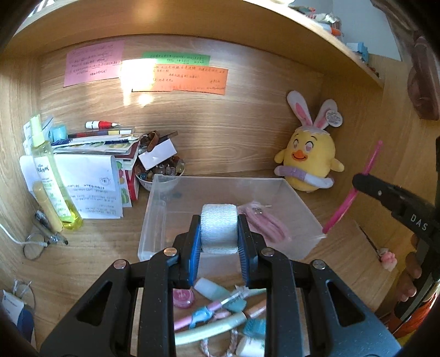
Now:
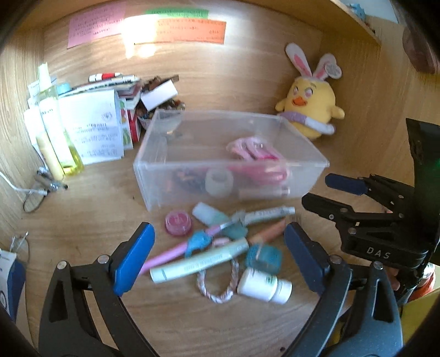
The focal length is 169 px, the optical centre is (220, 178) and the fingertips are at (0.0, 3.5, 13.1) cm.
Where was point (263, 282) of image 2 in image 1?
[258, 348]
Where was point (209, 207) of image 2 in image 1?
[210, 282]
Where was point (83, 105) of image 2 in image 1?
[80, 167]
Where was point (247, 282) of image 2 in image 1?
[245, 348]
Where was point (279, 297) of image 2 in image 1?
out of view
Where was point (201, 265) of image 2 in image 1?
[204, 335]
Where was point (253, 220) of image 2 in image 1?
[252, 293]
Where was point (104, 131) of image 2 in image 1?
[102, 193]
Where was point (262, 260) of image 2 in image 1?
[257, 332]
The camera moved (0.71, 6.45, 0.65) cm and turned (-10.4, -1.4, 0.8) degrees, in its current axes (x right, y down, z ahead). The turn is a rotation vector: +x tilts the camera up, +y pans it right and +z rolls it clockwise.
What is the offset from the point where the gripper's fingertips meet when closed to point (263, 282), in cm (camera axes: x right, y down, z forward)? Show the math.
Same point in image 1: (258, 348)
Lens distortion: too large to triangulate
Depth ≈ 12.9 cm
Right of the camera ≈ 3.9 cm
Down from the camera ≈ 9.5 cm
From the fingertips = (right, down, depth) - fingertips = (3.9, 9.5, 12.9) - (0.0, 3.5, 13.1) = (3.9, 6.0, -0.2) cm
Is that point where the fingertips would close? no
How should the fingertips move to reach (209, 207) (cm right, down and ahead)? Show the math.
Same point in image 1: (210, 282)
Lens distortion: too large to triangulate
Depth ≈ 20.9 cm
Right of the camera = (x - centre x) · depth / focal length = (209 - 220) · 20.9 / 169 = -1.4 cm
Down from the camera = (y - centre y) · depth / focal length = (207 - 178) · 20.9 / 169 = 3.6 cm
From the fingertips = (right, down, depth) - fingertips = (-1.4, 3.6, 20.9) - (0.0, 3.5, 13.1) = (-1.4, 0.1, 7.8) cm
Is that point where the fingertips would close? no
